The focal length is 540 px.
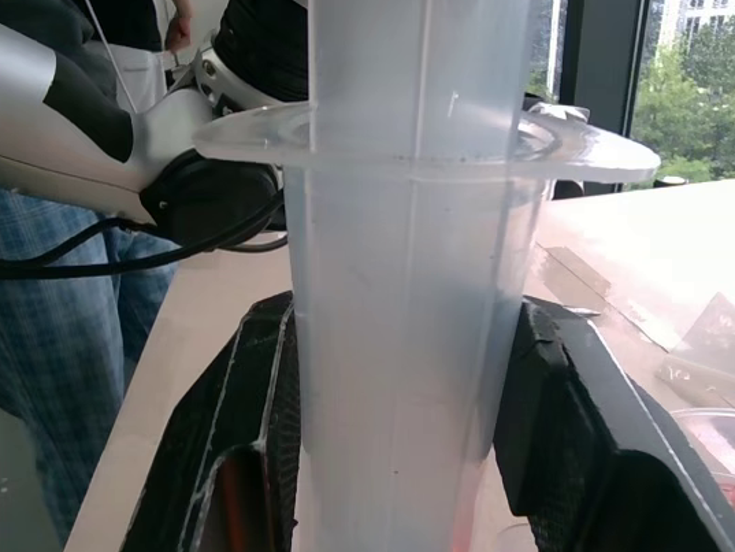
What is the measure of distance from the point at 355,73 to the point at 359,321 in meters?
0.032

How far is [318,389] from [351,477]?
0.017 metres

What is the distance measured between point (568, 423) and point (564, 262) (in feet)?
1.520

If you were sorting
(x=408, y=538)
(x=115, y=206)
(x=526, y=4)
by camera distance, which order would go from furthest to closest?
(x=115, y=206)
(x=408, y=538)
(x=526, y=4)

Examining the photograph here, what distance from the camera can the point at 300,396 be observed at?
0.086 metres

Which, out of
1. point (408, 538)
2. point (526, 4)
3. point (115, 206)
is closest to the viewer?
point (526, 4)

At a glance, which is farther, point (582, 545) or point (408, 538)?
point (408, 538)

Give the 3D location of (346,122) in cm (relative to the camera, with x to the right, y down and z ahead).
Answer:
(-0.3, -1.9, 6.9)

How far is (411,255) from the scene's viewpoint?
0.070 meters

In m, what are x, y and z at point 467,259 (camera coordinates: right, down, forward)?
(0.013, -0.002, 0.070)

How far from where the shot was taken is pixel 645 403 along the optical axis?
6.5 cm

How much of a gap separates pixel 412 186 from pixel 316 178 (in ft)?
0.041

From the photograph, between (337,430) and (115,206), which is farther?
(115,206)

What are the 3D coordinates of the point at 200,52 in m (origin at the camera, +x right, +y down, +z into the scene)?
(-0.074, -0.099, 0.236)

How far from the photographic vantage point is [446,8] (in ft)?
0.202

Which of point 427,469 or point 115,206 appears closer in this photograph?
point 427,469

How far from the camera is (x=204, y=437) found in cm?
6.1

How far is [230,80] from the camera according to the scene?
229 millimetres

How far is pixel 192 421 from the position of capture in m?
0.063

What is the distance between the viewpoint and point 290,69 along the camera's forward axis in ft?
0.733

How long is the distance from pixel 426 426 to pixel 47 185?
234 mm

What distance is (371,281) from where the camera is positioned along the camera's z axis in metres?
0.072

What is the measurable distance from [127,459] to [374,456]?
10.30 inches
